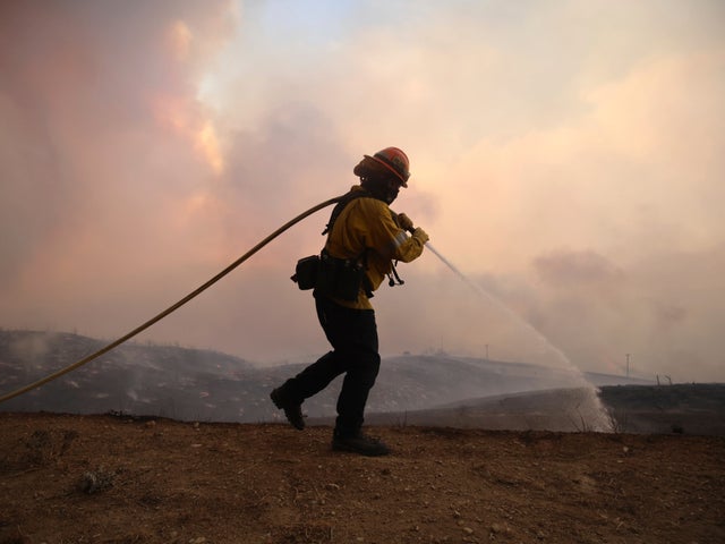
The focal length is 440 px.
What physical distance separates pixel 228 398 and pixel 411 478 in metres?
53.1

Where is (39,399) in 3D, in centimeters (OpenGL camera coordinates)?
(-3231, -1271, -4349)

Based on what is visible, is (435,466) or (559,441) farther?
(559,441)

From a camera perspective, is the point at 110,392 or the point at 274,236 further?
the point at 110,392

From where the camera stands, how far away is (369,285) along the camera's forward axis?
13.4ft

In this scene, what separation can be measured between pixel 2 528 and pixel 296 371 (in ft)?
213

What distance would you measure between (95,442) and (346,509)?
3.00 m

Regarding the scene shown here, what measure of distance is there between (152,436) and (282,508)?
2.49m

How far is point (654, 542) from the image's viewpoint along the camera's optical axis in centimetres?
250

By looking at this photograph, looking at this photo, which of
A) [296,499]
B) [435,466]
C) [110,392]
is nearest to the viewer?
[296,499]

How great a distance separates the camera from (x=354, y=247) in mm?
3960

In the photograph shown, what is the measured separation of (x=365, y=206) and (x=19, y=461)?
373cm

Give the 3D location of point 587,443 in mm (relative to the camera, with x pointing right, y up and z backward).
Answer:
(2225, -1699, -4431)

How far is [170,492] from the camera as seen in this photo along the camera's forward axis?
10.1 feet

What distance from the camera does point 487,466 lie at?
3620 mm

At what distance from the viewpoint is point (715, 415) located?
14.8 metres

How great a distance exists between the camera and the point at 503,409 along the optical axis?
87.4ft

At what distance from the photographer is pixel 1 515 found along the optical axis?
2907 millimetres

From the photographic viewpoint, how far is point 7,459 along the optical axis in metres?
3.84

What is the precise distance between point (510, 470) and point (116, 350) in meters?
60.4

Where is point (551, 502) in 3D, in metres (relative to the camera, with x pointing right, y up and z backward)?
(1.25, -1.53, -2.96)

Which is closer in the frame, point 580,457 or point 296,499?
point 296,499

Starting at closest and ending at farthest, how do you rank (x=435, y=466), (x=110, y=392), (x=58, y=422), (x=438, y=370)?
(x=435, y=466) → (x=58, y=422) → (x=110, y=392) → (x=438, y=370)
